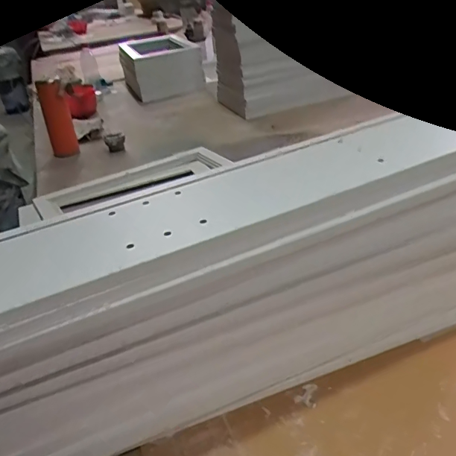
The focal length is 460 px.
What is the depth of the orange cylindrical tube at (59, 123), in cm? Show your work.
Endpoints: (47, 80), (68, 156)
Actual span: about 22.3 cm
Span in pixels = sqrt((68 - 47)^2 + (156 - 80)^2) = 79 px
Distance from the camera = focal length * actual span / span in pixels = 460 * 22.3 / 79 = 129.8 cm
